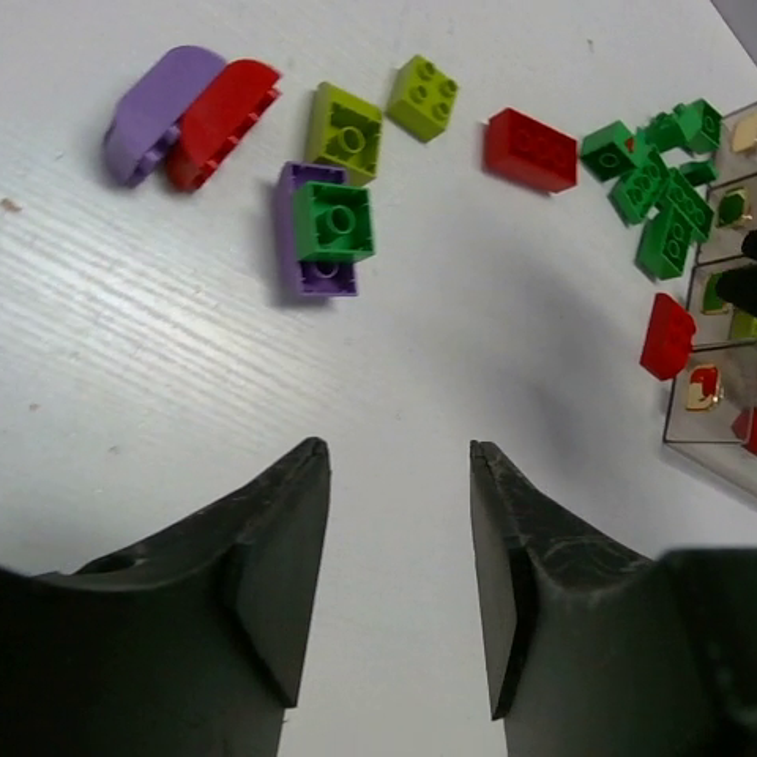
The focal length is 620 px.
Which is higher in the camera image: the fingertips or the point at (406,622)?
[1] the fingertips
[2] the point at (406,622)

1

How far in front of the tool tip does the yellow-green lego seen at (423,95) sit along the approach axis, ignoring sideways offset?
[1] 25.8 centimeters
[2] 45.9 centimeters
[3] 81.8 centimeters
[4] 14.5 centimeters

1

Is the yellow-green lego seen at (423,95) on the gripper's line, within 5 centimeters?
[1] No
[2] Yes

2

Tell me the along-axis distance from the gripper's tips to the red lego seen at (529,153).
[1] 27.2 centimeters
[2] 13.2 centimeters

1

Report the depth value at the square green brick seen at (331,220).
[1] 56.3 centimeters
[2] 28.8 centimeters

2

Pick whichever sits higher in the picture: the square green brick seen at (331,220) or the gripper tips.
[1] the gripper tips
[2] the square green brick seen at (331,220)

2

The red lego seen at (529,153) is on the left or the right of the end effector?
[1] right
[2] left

1

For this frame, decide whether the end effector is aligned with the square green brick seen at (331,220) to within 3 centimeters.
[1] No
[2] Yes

1

